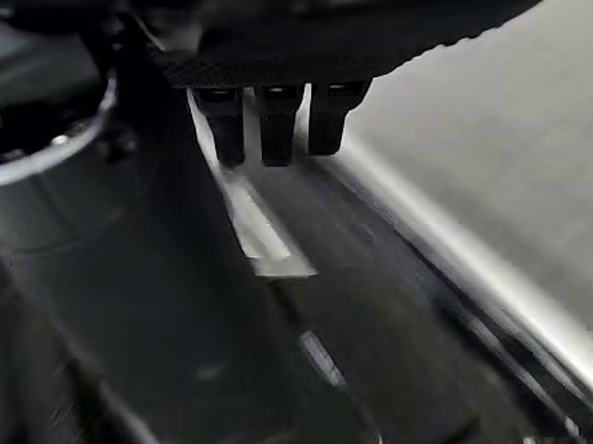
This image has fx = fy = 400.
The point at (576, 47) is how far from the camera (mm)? About 571 millimetres.
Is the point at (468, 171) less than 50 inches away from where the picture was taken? Yes.
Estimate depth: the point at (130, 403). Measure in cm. About 7.2 centimetres.
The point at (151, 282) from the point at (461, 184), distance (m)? About 0.675 metres.
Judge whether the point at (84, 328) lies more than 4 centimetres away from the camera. Yes.
